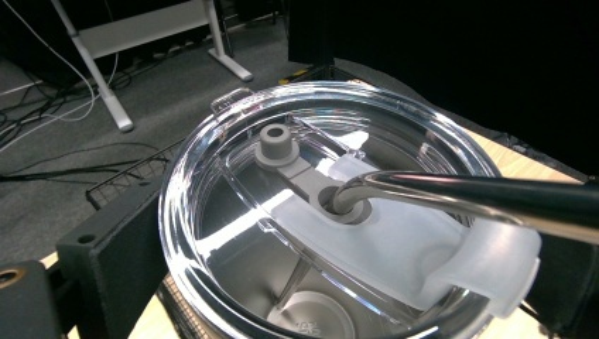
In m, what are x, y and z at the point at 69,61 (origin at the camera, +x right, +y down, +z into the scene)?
(-1.280, -0.604, 1.694)

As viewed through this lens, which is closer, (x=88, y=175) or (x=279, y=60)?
(x=88, y=175)

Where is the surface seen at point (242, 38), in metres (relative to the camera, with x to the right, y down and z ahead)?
(-0.437, -0.998, 2.332)

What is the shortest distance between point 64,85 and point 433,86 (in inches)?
82.31

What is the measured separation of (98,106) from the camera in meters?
1.781

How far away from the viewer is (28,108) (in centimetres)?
178.8

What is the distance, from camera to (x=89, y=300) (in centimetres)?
5.7

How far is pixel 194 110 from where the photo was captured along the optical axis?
1718mm

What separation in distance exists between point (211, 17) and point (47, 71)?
3.237ft

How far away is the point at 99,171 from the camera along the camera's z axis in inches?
55.92

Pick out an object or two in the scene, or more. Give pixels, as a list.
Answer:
- metal straw [479,197]

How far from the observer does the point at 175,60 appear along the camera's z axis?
6.999 ft

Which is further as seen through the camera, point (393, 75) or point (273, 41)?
point (273, 41)

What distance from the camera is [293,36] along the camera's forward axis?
5.392ft

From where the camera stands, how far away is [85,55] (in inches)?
62.96

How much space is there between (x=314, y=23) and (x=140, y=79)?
119.6 centimetres

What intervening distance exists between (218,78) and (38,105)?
1061 millimetres

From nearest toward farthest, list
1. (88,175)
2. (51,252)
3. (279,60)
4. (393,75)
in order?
(51,252), (88,175), (393,75), (279,60)
